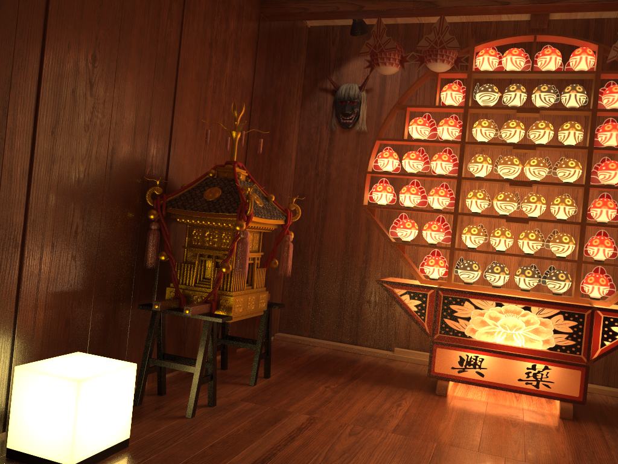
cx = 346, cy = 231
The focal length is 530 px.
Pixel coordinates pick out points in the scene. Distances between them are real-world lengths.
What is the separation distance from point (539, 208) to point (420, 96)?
1.37 meters

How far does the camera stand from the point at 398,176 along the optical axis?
3.48 metres

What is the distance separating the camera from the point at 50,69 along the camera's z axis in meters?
2.04

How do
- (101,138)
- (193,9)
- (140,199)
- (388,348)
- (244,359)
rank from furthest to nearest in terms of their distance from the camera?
1. (388,348)
2. (244,359)
3. (193,9)
4. (140,199)
5. (101,138)

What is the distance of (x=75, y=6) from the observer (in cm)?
213

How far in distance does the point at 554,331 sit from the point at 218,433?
6.20ft

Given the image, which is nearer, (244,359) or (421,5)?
(421,5)

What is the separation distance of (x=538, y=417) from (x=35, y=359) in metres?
2.45

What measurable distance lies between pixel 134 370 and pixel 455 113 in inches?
114

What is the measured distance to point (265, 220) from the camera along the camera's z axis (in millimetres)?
2691

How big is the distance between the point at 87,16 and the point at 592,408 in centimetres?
332

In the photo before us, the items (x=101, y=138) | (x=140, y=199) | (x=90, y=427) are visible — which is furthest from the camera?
(x=140, y=199)

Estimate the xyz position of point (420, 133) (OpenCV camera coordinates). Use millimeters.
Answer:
(476, -625, 3402)

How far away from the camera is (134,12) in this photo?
8.05 feet

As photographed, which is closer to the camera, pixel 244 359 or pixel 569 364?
pixel 569 364

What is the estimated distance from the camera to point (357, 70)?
4.19 metres

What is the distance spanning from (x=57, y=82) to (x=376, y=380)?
2333 mm

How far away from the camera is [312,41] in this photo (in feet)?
14.2

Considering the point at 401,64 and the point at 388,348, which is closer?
the point at 401,64

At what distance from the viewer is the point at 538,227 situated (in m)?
3.75

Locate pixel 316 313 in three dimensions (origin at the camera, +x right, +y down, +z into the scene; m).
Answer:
(-0.24, 0.64, 4.23)

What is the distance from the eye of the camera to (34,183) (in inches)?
79.7

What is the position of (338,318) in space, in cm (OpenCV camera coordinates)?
(-6, 68, 417)
